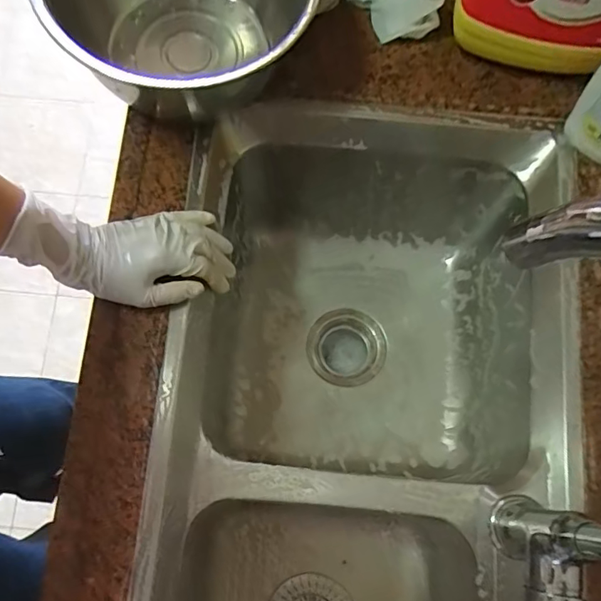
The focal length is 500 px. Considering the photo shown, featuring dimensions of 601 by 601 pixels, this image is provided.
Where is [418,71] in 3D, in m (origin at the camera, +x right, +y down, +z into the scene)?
(0.125, -0.238, 0.596)

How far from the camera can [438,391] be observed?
0.68 meters

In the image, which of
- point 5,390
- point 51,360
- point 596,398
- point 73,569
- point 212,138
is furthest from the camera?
point 51,360

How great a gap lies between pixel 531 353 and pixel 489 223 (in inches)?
7.53

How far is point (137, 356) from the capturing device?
469 millimetres

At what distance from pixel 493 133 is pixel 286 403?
0.39 m

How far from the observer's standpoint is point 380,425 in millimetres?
662

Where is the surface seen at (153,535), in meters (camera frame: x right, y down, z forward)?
(-0.133, 0.212, 0.411)

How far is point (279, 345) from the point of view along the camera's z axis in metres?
0.68

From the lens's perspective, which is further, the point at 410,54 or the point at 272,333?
the point at 272,333

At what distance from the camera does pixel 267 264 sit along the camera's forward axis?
0.75m

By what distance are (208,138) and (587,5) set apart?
36.9cm

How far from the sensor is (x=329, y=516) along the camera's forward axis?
1.877 feet

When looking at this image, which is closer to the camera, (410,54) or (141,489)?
(141,489)

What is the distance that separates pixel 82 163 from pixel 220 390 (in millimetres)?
1205

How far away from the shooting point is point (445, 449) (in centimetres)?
64.4

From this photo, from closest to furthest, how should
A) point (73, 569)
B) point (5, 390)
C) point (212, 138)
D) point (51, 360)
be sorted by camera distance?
point (73, 569) → point (212, 138) → point (5, 390) → point (51, 360)

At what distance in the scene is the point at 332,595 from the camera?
562 mm

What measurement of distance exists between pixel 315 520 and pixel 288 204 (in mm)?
408

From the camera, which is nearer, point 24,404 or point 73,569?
point 73,569

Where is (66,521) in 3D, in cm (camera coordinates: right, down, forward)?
(-21.0, 19.8, 40.8)

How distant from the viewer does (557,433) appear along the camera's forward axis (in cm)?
46.9

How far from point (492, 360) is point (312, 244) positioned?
298 millimetres
